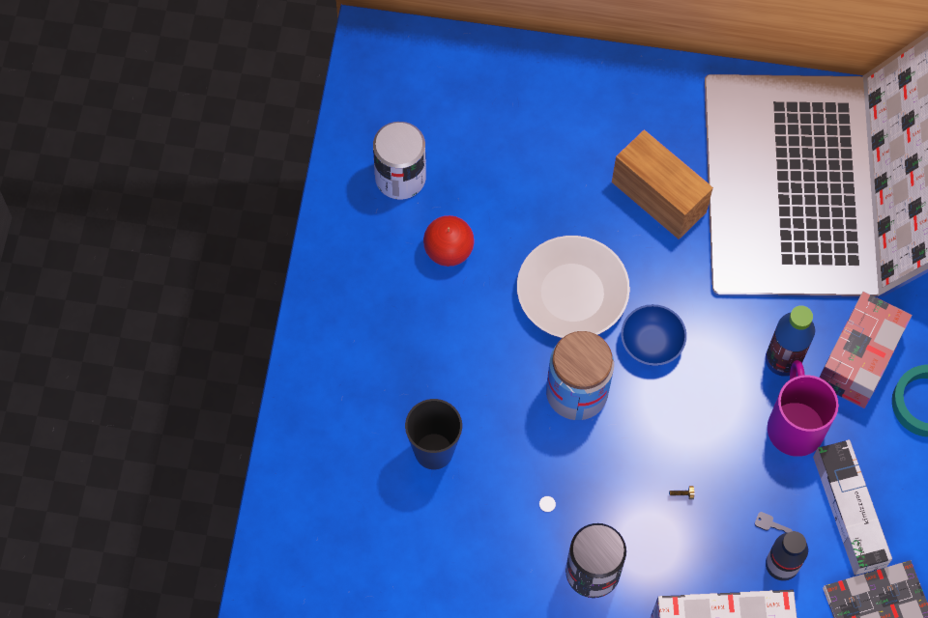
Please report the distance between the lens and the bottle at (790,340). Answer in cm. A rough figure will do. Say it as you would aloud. two hundred eighty centimetres
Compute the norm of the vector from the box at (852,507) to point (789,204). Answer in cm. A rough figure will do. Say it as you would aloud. forty-seven centimetres
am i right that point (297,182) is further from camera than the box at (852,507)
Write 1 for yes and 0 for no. 1
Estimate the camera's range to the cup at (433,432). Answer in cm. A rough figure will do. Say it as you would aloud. two hundred eighty-six centimetres
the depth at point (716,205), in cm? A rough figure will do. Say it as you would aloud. two hundred ninety-nine centimetres
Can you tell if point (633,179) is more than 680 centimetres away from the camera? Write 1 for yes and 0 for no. 0
